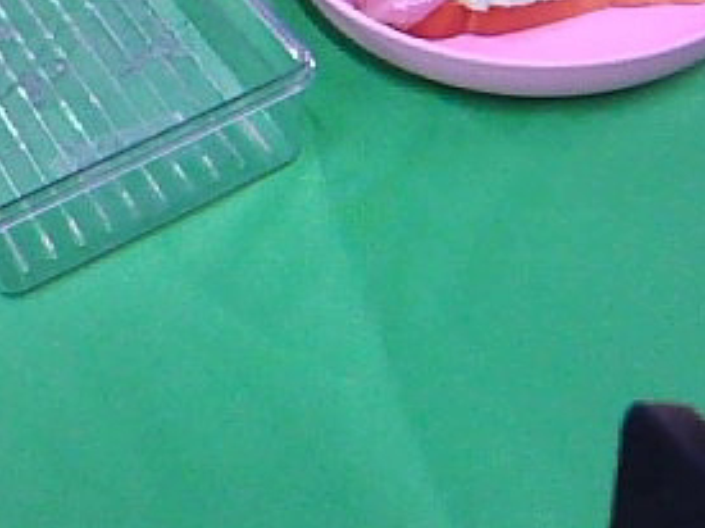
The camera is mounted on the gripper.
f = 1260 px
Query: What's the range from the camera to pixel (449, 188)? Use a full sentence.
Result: The estimated depth of pixel (449, 188) from the camera is 459 mm.
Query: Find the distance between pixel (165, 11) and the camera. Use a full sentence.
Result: The estimated depth of pixel (165, 11) from the camera is 517 mm.
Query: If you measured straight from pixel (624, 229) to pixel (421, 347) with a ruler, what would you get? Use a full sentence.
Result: A straight line from pixel (624, 229) to pixel (421, 347) would be 86 mm long.
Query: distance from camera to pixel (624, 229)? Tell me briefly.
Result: The distance between the lens and pixel (624, 229) is 447 mm.
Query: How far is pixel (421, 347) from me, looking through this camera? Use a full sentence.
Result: The distance from the camera to pixel (421, 347) comes out to 420 mm.
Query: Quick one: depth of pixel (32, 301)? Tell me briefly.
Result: Pixel (32, 301) is at a depth of 431 mm.
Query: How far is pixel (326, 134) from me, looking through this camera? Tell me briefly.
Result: In camera coordinates, pixel (326, 134) has a depth of 475 mm.
